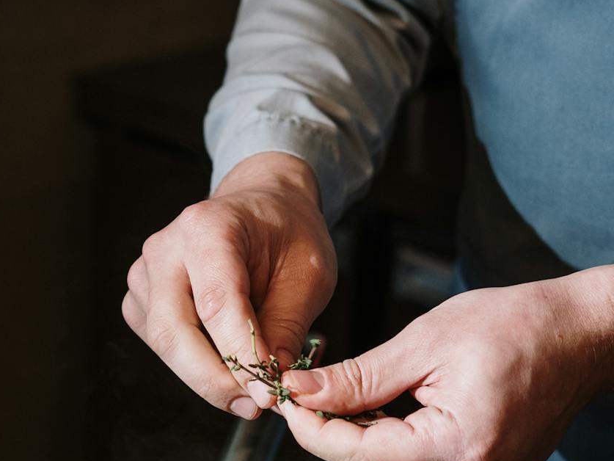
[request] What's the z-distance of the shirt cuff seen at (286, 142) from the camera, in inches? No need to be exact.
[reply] 47
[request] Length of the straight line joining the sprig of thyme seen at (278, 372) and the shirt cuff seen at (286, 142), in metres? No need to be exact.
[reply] 0.23
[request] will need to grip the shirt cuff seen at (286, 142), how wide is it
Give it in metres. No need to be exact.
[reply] 0.08
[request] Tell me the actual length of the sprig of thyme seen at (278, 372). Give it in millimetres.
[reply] 73
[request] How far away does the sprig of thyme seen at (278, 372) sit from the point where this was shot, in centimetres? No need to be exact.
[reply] 101
